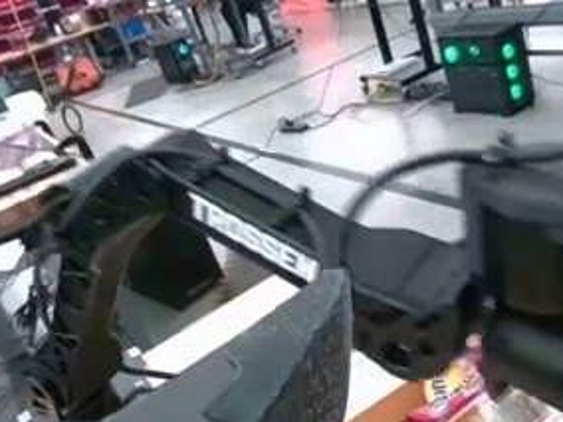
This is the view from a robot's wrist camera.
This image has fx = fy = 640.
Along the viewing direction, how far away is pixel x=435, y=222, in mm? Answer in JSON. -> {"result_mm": 2575}
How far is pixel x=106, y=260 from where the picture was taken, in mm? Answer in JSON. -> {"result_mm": 512}
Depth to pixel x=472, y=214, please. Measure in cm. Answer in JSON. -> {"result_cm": 30.1}
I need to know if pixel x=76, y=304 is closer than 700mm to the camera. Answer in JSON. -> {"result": true}
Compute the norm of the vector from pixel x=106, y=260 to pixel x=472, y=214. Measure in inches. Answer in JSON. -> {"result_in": 12.1}
